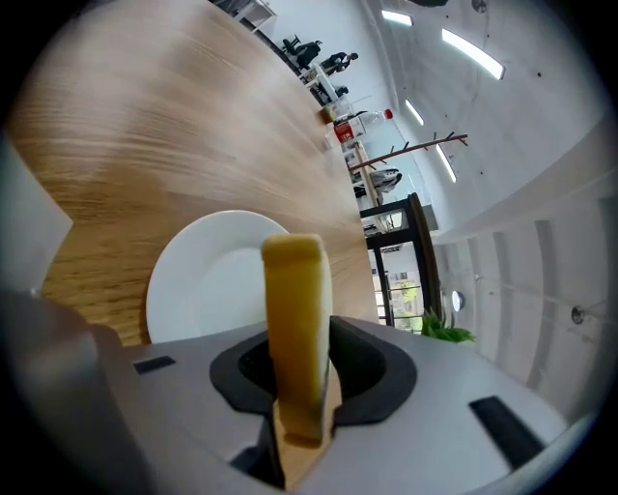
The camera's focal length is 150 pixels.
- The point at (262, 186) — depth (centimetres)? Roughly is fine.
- Around 15 cm
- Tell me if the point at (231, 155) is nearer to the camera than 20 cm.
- Yes
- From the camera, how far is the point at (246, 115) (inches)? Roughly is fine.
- Around 6 in
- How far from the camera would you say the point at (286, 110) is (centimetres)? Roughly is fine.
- Around 24 cm
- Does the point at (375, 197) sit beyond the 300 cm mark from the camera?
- No
